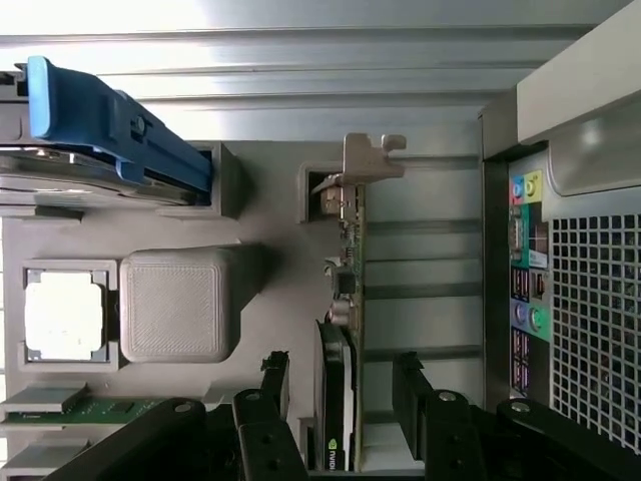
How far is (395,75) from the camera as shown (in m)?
0.24

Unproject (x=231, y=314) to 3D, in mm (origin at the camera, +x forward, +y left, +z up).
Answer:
(103, 23, -18)

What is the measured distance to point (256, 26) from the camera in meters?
0.24

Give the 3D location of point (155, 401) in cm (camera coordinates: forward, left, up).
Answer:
(23.2, 9.7, -9.2)

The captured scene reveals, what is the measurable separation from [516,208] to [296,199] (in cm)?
12.5

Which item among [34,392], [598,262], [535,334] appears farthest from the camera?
[34,392]

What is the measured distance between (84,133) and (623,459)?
130 mm

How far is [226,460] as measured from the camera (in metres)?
0.10

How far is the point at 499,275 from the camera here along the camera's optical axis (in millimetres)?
229

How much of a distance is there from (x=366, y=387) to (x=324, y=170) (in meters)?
0.14

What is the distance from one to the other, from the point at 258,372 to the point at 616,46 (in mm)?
226

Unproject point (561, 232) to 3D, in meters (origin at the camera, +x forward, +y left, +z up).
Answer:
(0.182, -0.113, 0.006)

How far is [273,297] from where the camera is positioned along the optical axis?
24.1cm

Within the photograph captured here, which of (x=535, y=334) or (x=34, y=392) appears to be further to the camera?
(x=34, y=392)

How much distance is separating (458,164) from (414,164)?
2.8 centimetres

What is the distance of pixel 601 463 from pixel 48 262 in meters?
0.26

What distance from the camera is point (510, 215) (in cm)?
22.4

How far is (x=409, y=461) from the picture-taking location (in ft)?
0.82

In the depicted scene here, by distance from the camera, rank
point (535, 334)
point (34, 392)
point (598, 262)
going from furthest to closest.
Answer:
point (34, 392) > point (535, 334) > point (598, 262)

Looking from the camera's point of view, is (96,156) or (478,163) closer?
(96,156)

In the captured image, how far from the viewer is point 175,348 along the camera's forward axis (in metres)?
0.10

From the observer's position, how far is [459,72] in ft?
0.80

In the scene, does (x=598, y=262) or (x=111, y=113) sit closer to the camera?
(x=111, y=113)
